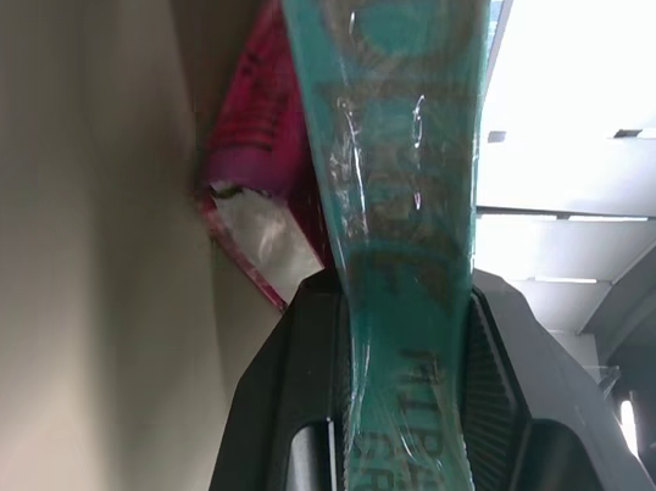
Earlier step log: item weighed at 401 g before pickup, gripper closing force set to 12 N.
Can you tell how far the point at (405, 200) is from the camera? Somewhere near 7.3 cm.
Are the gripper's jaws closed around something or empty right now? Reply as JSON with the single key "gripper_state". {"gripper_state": "closed around an item"}
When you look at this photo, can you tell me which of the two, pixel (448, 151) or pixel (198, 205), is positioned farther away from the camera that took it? Pixel (198, 205) sits farther back.
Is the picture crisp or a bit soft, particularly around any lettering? A bit soft and blurry
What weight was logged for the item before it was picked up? 401 g
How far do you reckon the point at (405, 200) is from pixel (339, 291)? They're about 2.1 cm apart.
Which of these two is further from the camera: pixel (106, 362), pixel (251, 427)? The farther one is pixel (106, 362).
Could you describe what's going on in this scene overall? A dark gripper is holding a long teal item in shiny clear wrapping, with lettering on it. Behind it is a dark pink or red item with a pale, silvery face, next to a plain beige-grey surface. Bright white panels fill the upper right of the view.
